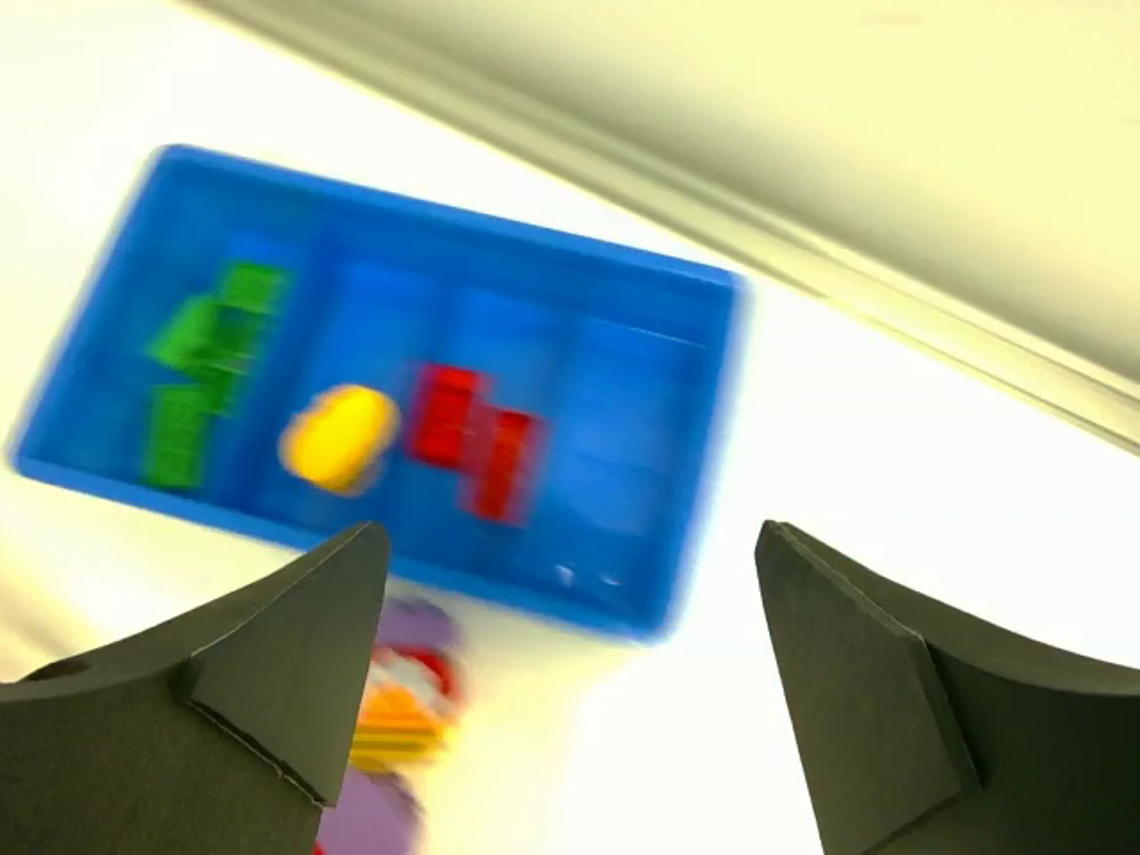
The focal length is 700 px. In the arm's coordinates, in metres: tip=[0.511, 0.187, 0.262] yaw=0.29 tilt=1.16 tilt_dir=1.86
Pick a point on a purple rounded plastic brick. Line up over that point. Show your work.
Purple rounded plastic brick: at (410, 622)
Spot straight below the gripper: (575, 602)
Error right in the picture ≈ -0.090 m
Error up in the picture ≈ -0.007 m
Picture right, in the arm's axes = (cos(yaw), sin(yaw)) = (cos(0.29), sin(0.29)) = (0.958, 0.286)
Picture up, in the arm's axes = (-sin(yaw), cos(yaw)) = (-0.286, 0.958)
Move = error right × picture right + error up × picture up = -0.090 × (0.958, 0.286) + (-0.007) × (-0.286, 0.958) = (-0.084, -0.032) m
Target = tip + move = (0.511, 0.187) + (-0.084, -0.032) = (0.427, 0.155) m
Distance to move = √((-0.084)² + (-0.032)²) = 0.090 m
Lined up before the move (within 0.02 m)? 0.090 ≥ 0.02, so no
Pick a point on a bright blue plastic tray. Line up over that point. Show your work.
Bright blue plastic tray: at (595, 337)
Spot straight below the gripper: (575, 602)
Error right in the picture ≈ 0.015 m
Error up in the picture ≈ 0.171 m
Picture right, in the arm's axes = (cos(yaw), sin(yaw)) = (cos(0.29), sin(0.29)) = (0.958, 0.286)
Picture up, in the arm's axes = (-sin(yaw), cos(yaw)) = (-0.286, 0.958)
Move = error right × picture right + error up × picture up = 0.015 × (0.958, 0.286) + 0.171 × (-0.286, 0.958) = (-0.035, 0.168) m
Target = tip + move = (0.511, 0.187) + (-0.035, 0.168) = (0.476, 0.355) m
Distance to move = √((-0.035)² + 0.168²) = 0.172 m
Lined up before the move (within 0.02 m)? 0.172 ≥ 0.02, so no
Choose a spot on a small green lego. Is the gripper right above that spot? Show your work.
Small green lego: at (175, 455)
Spot straight below the gripper: (575, 602)
Error right in the picture ≈ -0.242 m
Error up in the picture ≈ 0.093 m
Picture right, in the arm's axes = (cos(yaw), sin(yaw)) = (cos(0.29), sin(0.29)) = (0.958, 0.286)
Picture up, in the arm's axes = (-sin(yaw), cos(yaw)) = (-0.286, 0.958)
Move = error right × picture right + error up × picture up = -0.242 × (0.958, 0.286) + 0.093 × (-0.286, 0.958) = (-0.258, 0.020) m
Target = tip + move = (0.511, 0.187) + (-0.258, 0.020) = (0.253, 0.207) m
Distance to move = √((-0.258)² + 0.020²) = 0.259 m
Lined up (within 0.02 m)? 0.259 ≥ 0.02, so no
